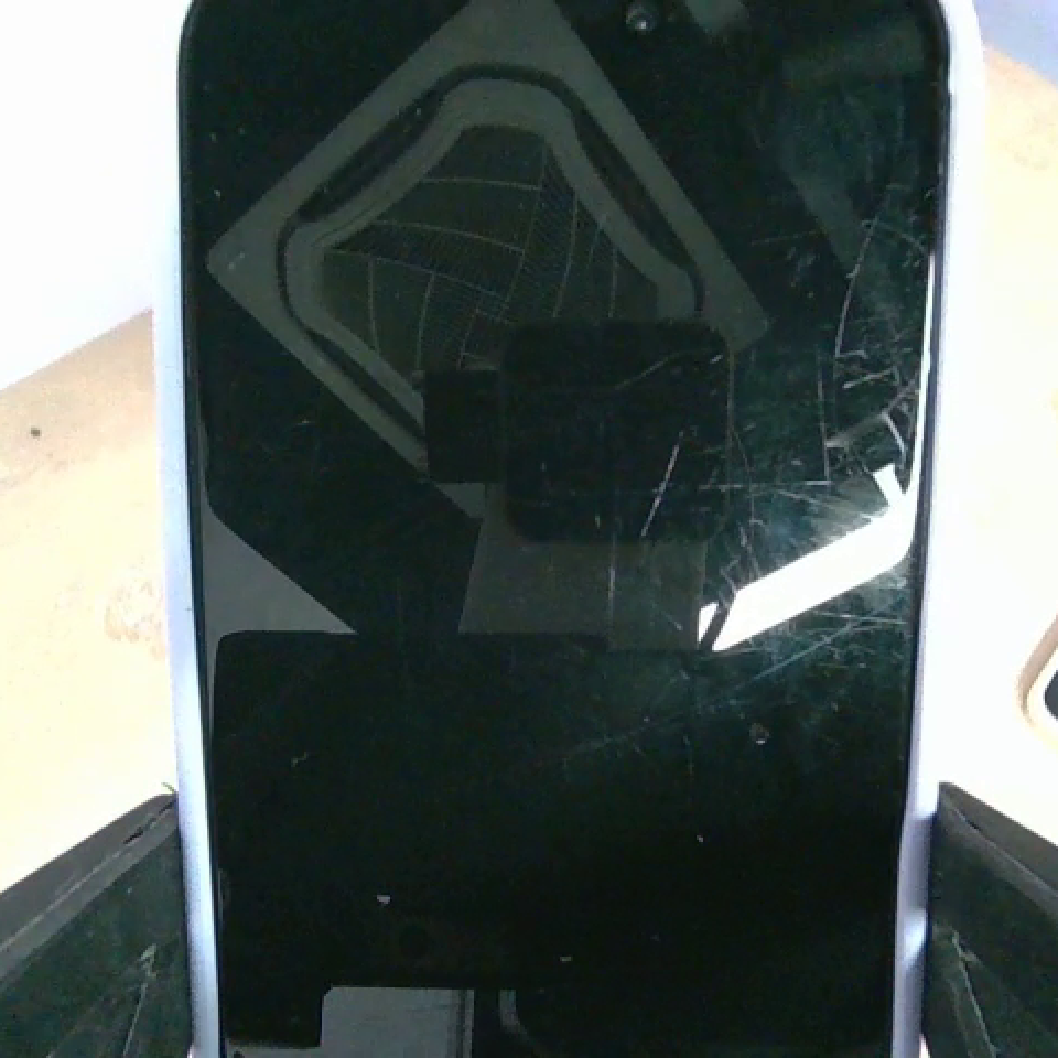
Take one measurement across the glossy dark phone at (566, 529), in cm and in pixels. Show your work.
Physical span ≈ 6.7 cm
Edges: (195, 529), (920, 529)
Apparent span = 920 - 195 = 725 px
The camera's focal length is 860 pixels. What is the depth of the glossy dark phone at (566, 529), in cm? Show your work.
Distance = focal length × physical span / apparent span = 860 × 6.7 / 725 = 7.9 cm
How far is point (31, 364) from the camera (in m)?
0.49
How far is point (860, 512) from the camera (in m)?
0.08
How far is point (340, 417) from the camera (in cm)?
7.8
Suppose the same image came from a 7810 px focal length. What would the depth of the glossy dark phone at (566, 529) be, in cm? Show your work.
Distance = focal length × physical span / apparent span = 7810 × 6.7 / 725 = 72.2 cm
